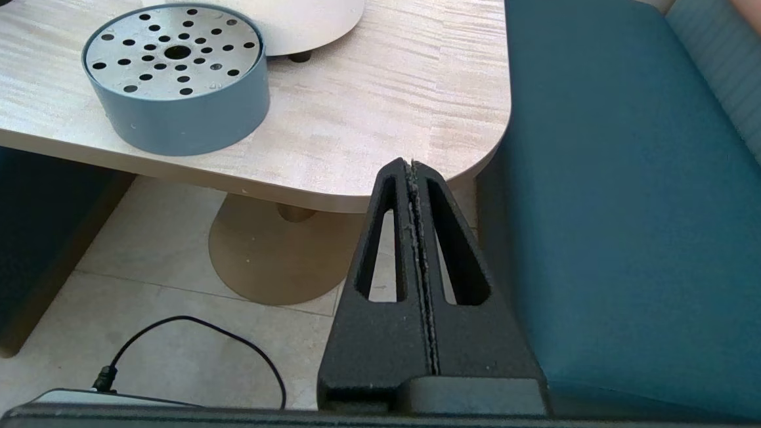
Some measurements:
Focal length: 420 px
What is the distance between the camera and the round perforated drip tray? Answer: ~28.0 cm
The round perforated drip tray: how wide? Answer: ~11.3 cm
